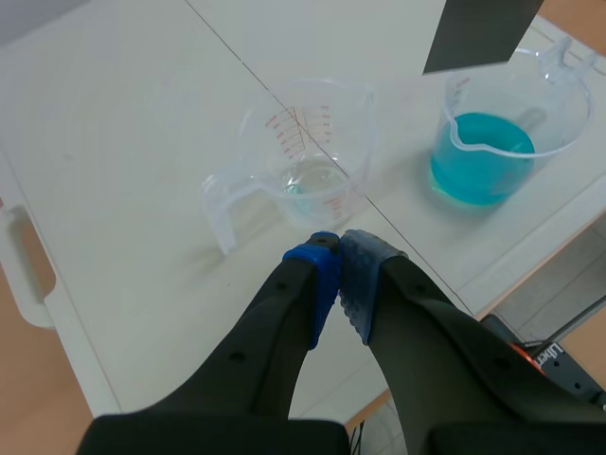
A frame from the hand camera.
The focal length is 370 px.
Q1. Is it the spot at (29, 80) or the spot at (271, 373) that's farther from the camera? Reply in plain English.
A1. Looking at the spot at (29, 80) and the spot at (271, 373), the one further back is the spot at (29, 80).

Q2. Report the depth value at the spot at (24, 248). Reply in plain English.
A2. The spot at (24, 248) appears at a camera distance of 0.344 m.

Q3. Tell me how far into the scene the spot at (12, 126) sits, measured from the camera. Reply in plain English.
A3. The distance between the lens and the spot at (12, 126) is 0.393 m.

